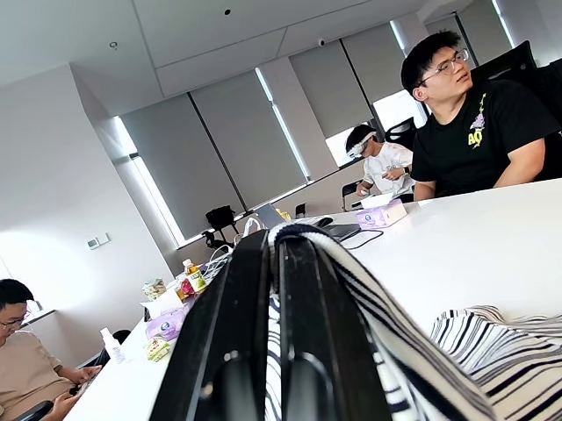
<question>Quick one: the spot at pixel x=519, y=100 nearer the lens than the spot at pixel x=45, y=362?</question>
<answer>Yes.</answer>
<question>Estimate depth: the spot at pixel x=550, y=360.</question>
<answer>Depth: 21.5 centimeters.</answer>
<question>How far away does the spot at pixel x=75, y=379 sit from the point where this was shot?</question>
<answer>I'd estimate 128.7 centimeters.</answer>
<question>Next, the distance between the spot at pixel x=523, y=288 and the spot at pixel x=45, y=362.</question>
<answer>Approximately 174.4 centimeters.</answer>
